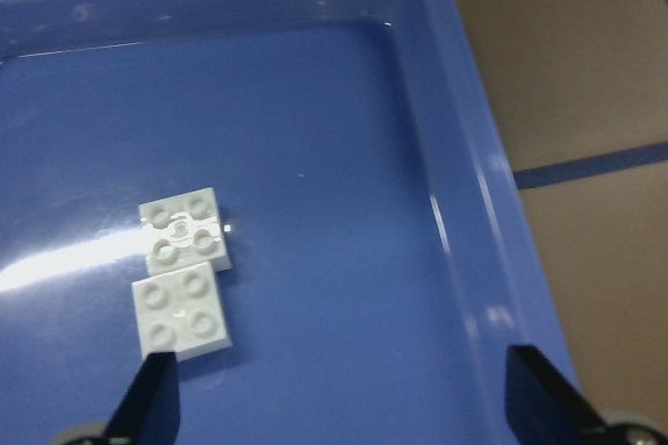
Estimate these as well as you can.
Checking alignment with the tray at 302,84: does the arm go left or right?
=> Left.
how much do we shift the wrist sideways to center the fingers on the block at 181,320
In mm, please.
=> 57 millimeters left.
Going by the picture from the wrist, should the gripper shift up or shift down to point at the tray?
=> Up.
